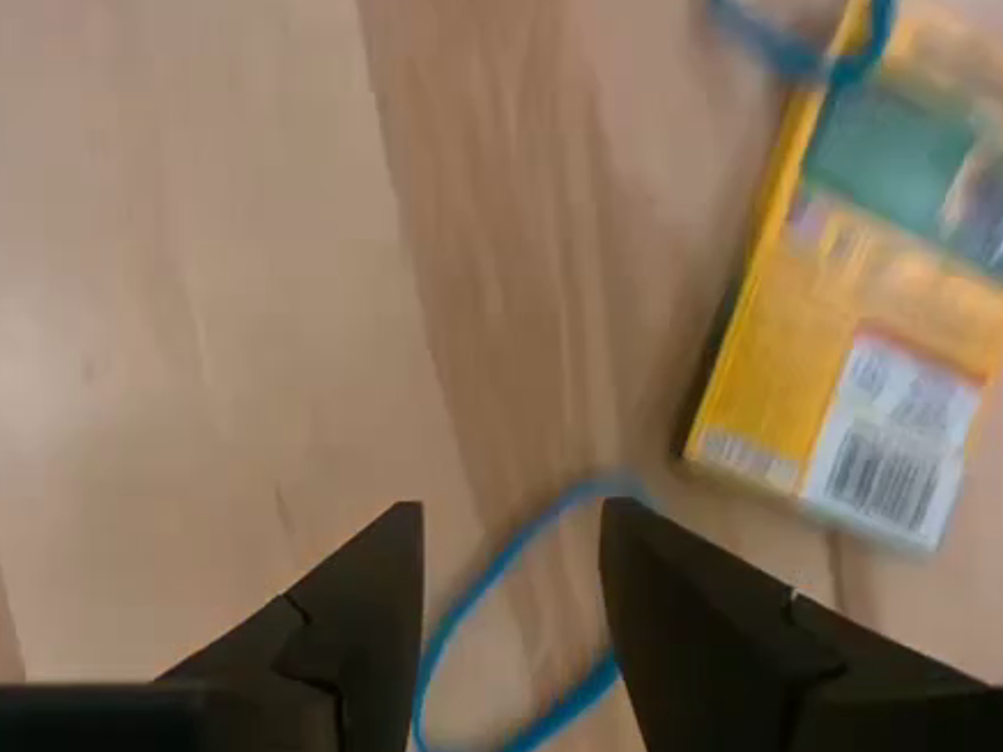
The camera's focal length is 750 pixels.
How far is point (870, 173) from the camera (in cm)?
15.9
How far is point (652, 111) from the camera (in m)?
0.16
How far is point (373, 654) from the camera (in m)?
0.07
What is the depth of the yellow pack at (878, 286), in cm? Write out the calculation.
Real size ≈ 11.2 cm
Endpoints: (802, 506), (968, 30)
Size in pixels = √((968 - 802)² + (506 - 30)²) = 504 px
Depth = focal length · real size / size in pixels = 750 · 11.2 / 504 = 16.7 cm
